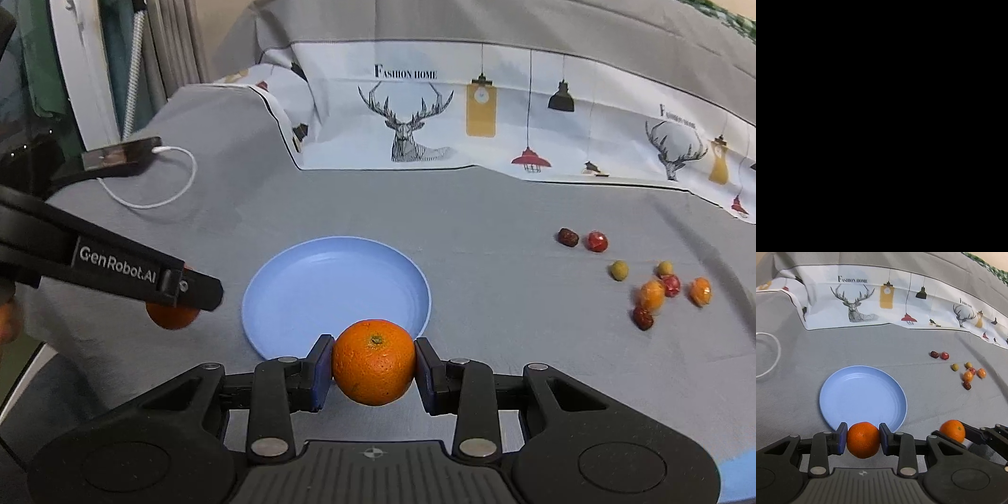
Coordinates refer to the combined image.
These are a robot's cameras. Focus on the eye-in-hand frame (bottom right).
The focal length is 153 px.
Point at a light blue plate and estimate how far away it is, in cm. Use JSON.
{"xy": [862, 396], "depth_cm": 36.4}
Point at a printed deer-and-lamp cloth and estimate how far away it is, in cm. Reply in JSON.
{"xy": [889, 303], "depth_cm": 60.5}
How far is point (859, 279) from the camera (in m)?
0.520
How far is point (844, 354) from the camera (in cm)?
44.7
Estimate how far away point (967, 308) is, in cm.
61.3
